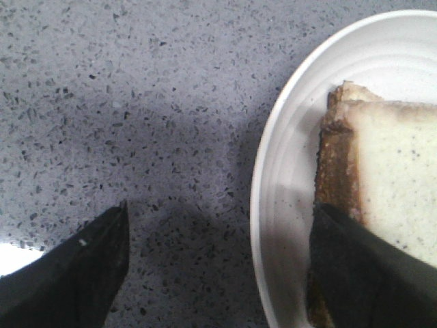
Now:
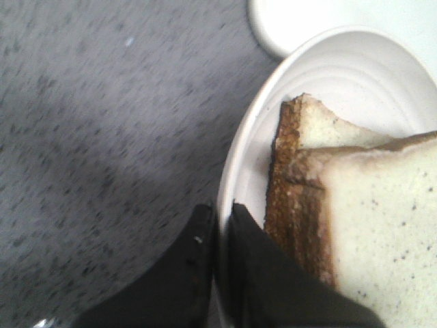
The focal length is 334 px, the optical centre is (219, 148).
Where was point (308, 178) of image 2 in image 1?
moved
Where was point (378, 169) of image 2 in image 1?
moved
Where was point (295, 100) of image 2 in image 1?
moved
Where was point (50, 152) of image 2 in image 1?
[174, 112]
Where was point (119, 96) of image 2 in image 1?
[232, 45]
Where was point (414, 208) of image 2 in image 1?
out of view
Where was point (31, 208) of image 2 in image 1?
[163, 171]
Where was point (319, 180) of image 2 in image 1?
moved
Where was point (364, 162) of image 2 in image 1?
moved
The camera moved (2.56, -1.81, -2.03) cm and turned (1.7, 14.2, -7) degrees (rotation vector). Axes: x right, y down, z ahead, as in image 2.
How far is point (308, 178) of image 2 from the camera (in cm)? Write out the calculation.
In image 1: it moved, so can't triangulate
Depth ≈ 13.4 cm
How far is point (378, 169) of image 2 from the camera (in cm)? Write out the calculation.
In image 1: it moved, so can't triangulate
Depth ≈ 14.1 cm
